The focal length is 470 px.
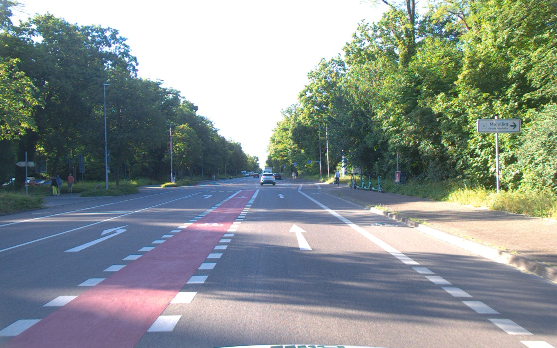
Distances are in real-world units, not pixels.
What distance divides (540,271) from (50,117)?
39645mm

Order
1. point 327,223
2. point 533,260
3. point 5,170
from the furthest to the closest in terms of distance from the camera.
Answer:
point 5,170 → point 327,223 → point 533,260

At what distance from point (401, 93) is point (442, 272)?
70.3ft

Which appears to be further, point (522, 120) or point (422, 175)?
point (422, 175)

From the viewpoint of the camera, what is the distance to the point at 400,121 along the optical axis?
28223 millimetres

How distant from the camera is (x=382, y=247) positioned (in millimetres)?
9960

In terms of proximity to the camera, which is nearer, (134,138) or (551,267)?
(551,267)

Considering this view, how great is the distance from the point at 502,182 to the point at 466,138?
8.55ft

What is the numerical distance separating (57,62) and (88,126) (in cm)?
636

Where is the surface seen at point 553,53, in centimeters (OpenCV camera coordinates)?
(1237, -511, 2142)

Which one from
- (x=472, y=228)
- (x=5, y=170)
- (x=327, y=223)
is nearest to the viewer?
(x=472, y=228)

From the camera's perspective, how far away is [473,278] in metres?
7.12

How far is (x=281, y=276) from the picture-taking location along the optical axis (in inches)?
276

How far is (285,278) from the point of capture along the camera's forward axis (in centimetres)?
689

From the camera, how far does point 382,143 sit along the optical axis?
33.4 m

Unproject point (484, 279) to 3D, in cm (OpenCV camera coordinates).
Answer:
(305, 155, 707)

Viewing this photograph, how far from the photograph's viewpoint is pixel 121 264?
801 cm

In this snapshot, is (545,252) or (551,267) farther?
(545,252)

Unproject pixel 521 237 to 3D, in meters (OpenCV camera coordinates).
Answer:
(5.12, 1.37, 10.06)

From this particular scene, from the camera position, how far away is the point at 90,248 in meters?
9.81

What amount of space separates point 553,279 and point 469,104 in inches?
616

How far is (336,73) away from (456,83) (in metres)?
55.8

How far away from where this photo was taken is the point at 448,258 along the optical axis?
871 cm
